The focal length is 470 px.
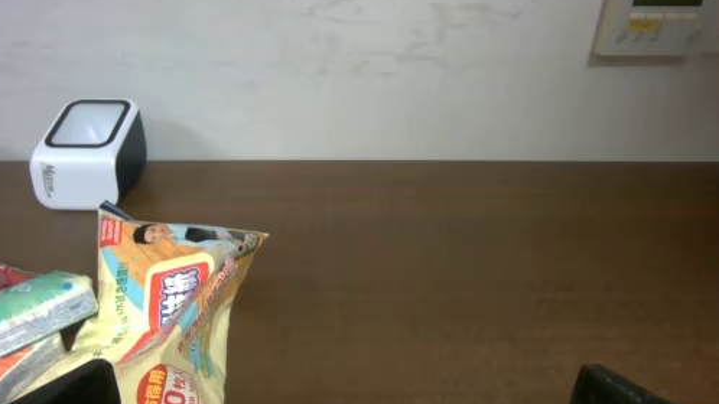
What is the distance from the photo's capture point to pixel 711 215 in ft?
1.757

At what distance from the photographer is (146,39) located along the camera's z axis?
552 mm

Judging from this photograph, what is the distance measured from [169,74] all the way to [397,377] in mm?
460

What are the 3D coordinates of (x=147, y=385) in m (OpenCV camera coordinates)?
(-0.112, 0.097, 0.239)

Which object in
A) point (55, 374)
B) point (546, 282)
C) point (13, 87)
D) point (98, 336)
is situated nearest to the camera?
point (55, 374)

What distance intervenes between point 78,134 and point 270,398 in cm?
37.5

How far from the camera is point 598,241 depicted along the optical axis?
1.557ft

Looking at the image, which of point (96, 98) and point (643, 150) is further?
point (643, 150)

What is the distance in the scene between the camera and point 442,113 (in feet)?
2.035

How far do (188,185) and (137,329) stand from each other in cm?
27.8

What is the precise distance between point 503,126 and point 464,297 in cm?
32.4

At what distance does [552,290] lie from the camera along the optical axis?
0.401 metres

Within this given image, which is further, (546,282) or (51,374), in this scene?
(546,282)

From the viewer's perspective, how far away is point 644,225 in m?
0.509

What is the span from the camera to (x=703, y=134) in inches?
26.06

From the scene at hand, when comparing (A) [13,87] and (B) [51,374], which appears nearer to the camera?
(B) [51,374]

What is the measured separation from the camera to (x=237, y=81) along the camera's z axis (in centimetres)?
58.3

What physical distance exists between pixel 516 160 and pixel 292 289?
0.406 m

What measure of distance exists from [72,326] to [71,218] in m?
0.196

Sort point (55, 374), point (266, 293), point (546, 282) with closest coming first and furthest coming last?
point (55, 374) → point (266, 293) → point (546, 282)

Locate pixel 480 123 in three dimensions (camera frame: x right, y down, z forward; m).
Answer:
(0.159, -0.104, 0.631)

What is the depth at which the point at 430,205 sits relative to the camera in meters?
0.531

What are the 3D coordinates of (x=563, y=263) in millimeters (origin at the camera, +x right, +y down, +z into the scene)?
(189, 57, 438)
